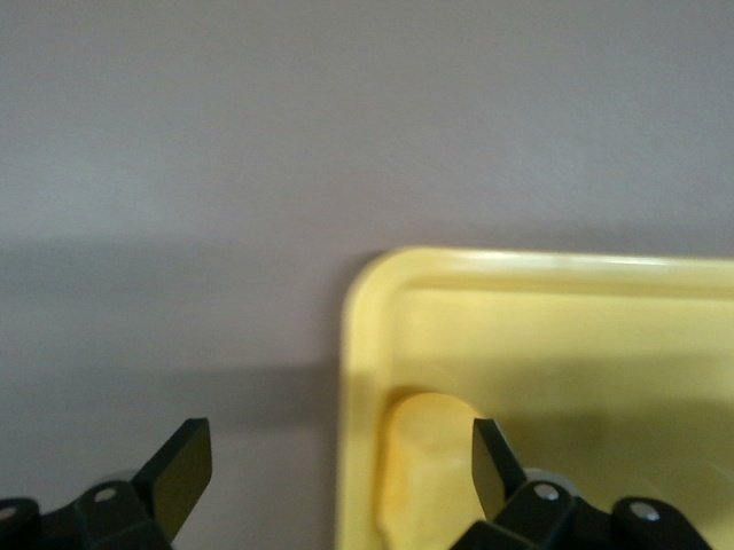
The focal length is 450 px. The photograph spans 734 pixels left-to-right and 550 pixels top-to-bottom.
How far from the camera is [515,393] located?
0.872 feet

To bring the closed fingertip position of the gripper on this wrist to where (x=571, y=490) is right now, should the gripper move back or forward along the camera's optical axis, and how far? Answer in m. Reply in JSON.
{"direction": "back", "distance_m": 0.058}

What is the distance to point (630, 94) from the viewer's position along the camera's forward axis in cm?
24.8

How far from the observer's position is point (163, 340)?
0.836ft

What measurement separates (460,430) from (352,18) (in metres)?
0.226

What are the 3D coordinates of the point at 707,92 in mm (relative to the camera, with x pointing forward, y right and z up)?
(250, 191, 106)

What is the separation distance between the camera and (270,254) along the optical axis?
9.87 inches

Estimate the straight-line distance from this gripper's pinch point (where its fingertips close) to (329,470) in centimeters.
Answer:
11.8

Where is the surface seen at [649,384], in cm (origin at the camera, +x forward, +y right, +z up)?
(26.7, 16.9, -6.3)

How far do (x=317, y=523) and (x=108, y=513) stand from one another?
20.3 cm

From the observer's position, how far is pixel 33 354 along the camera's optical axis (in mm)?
253

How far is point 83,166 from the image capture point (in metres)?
0.241

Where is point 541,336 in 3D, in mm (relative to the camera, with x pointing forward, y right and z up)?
(262, 101, -33)

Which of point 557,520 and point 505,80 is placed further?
point 505,80

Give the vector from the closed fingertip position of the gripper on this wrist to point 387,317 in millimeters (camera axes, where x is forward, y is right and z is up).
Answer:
(90, 20, 40)

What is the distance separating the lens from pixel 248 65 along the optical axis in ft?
0.780

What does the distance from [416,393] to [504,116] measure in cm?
16.6

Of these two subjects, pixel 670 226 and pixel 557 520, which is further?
pixel 670 226

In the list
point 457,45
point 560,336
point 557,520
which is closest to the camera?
point 557,520

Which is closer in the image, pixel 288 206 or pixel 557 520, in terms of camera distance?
pixel 557 520

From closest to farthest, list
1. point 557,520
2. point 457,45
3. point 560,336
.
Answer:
point 557,520
point 457,45
point 560,336

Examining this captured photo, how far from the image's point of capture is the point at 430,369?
26.2cm

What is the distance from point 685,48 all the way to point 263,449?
334 millimetres

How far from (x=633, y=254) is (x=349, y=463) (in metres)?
0.205

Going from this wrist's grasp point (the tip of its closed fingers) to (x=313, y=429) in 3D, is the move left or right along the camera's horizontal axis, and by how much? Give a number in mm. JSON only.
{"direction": "left", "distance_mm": 24}

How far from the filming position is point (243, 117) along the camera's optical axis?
241 millimetres

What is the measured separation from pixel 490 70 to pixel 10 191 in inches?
10.70
